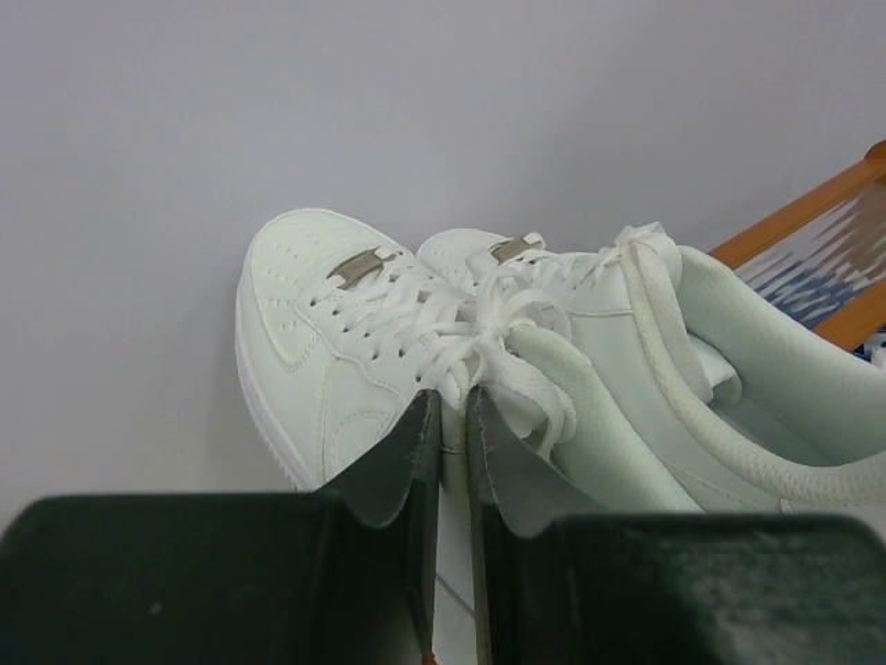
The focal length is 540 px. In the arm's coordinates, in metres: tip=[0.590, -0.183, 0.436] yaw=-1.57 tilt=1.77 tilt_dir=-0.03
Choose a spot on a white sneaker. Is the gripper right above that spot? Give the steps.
White sneaker: at (332, 360)
Going straight down, the gripper lands at: (453, 403)
Error right in the image ≈ -0.050 m
Error up in the image ≈ 0.047 m
Image right, in the arm's axes = (cos(yaw), sin(yaw)) = (cos(-1.57), sin(-1.57)) = (0.001, -1.000)
Image up, in the arm's axes = (-sin(yaw), cos(yaw)) = (1.000, 0.001)
Move = error right * image right + error up * image up = -0.050 * (0.001, -1.000) + 0.047 * (1.000, 0.001) = (0.047, 0.050) m
Target = tip + move = (0.590, -0.183) + (0.047, 0.050) = (0.637, -0.133) m
Distance to move = sqrt(0.047^2 + 0.050^2) = 0.069 m
Lined up (within 0.02 m)? 0.069 >= 0.02, so no
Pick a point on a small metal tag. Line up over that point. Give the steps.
Small metal tag: at (360, 263)
Going straight down, the gripper lands at: (453, 403)
Error right in the image ≈ -0.043 m
Error up in the image ≈ 0.093 m
Image right, in the arm's axes = (cos(yaw), sin(yaw)) = (cos(-1.57), sin(-1.57)) = (0.001, -1.000)
Image up, in the arm's axes = (-sin(yaw), cos(yaw)) = (1.000, 0.001)
Move = error right * image right + error up * image up = -0.043 * (0.001, -1.000) + 0.093 * (1.000, 0.001) = (0.093, 0.043) m
Target = tip + move = (0.590, -0.183) + (0.093, 0.043) = (0.683, -0.140) m
Distance to move = sqrt(0.093^2 + 0.043^2) = 0.102 m
Lined up already (within 0.02 m)? 0.102 >= 0.02, so no
